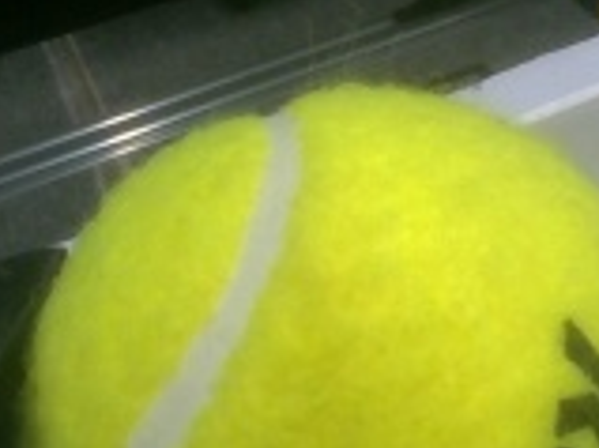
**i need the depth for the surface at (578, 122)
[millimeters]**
The surface at (578, 122) sits about 178 millimeters away.

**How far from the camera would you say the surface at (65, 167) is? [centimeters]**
Roughly 121 centimeters.

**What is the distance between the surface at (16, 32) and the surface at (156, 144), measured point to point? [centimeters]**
They're about 26 centimeters apart.

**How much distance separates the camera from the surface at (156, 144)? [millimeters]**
Roughly 1243 millimeters from the viewpoint.

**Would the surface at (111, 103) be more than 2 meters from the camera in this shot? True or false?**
false

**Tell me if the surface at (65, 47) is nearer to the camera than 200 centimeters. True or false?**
true

